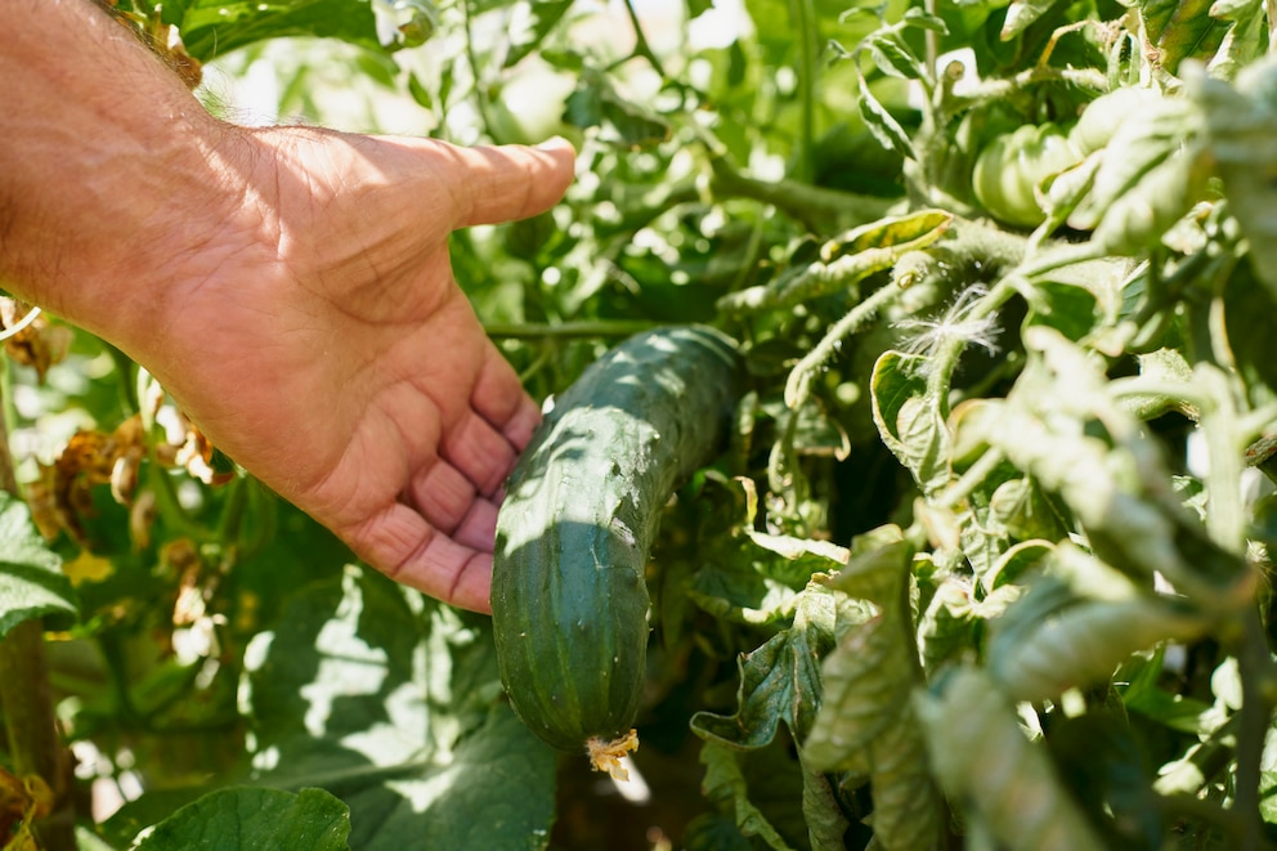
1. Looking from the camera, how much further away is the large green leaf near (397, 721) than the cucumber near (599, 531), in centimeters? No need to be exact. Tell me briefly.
My estimate is 11 cm.
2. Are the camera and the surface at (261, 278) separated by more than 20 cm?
Yes.
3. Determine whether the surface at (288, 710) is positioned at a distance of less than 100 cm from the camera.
Yes.
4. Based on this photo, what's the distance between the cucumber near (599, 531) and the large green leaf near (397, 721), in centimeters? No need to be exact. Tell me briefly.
Looks like 15 cm.
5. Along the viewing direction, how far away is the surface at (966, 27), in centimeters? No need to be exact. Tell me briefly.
Its depth is about 54 cm.
